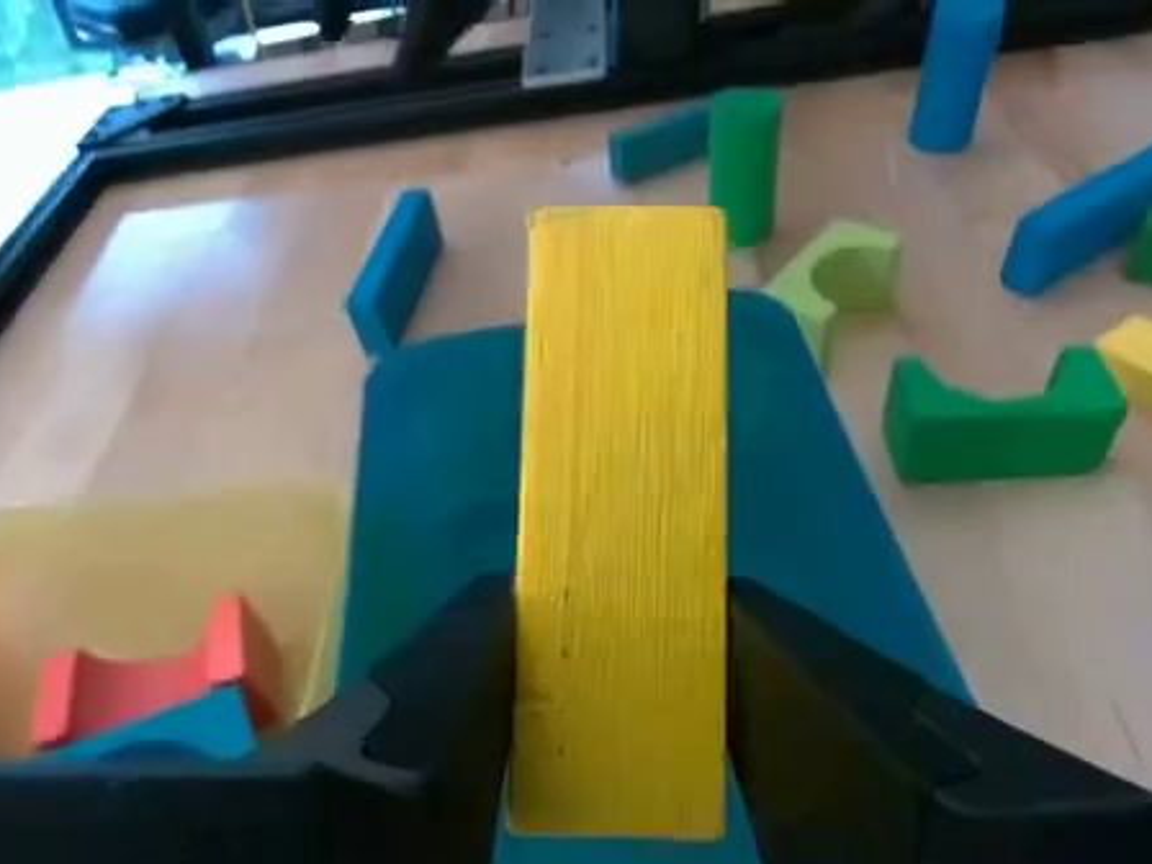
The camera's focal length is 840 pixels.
How much does the yellow bar block at 621,567 measure along its longest side?
Options: 3.7 cm | 29.9 cm | 7.4 cm | 14.9 cm
Answer: 7.4 cm
How wide should I open the fingers to get around the yellow bar block at 621,567?
Options: 2.4 cm | 5.1 cm | 11.0 cm
Answer: 2.4 cm
Let's figure out how wide the green bar at 747,111 is.
Options: 4.9 cm | 2.7 cm
Answer: 2.7 cm
Looking at this photo, what's the depth of the yellow bar block at 621,567?
Options: 9.8 cm | 14.7 cm | 6.5 cm
Answer: 9.8 cm
